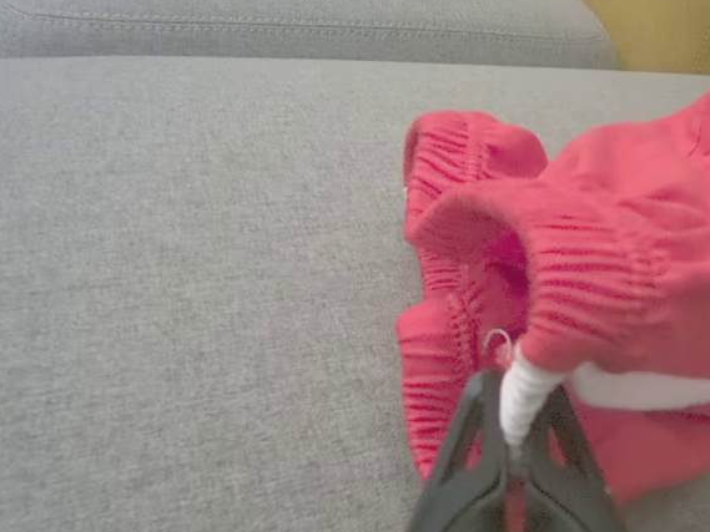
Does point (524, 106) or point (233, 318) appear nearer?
point (233, 318)

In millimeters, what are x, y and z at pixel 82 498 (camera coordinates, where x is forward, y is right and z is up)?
(148, -60, -52)

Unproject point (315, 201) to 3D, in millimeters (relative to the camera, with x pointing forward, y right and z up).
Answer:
(236, -13, 23)

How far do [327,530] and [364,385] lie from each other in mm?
42

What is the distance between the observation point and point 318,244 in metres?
0.216

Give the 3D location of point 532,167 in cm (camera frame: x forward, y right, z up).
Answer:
(16.9, 4.9, 2.8)

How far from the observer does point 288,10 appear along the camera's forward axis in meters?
0.525

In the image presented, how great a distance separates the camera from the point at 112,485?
150 millimetres

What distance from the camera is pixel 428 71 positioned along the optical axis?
360 mm

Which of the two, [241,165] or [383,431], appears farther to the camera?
[241,165]

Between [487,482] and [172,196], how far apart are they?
0.187 metres

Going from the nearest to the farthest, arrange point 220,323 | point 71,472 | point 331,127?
point 71,472
point 220,323
point 331,127

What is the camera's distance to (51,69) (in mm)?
327

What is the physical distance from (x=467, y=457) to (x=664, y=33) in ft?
2.164

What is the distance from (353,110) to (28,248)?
150mm

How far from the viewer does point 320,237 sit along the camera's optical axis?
0.720ft

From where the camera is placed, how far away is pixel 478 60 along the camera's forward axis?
0.559m

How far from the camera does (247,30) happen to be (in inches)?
20.30

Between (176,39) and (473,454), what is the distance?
480mm

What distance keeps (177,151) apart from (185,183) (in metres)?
0.025

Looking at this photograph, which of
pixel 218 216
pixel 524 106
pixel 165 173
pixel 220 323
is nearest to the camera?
pixel 220 323

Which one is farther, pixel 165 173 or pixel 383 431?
pixel 165 173

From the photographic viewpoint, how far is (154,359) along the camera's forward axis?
0.178 metres
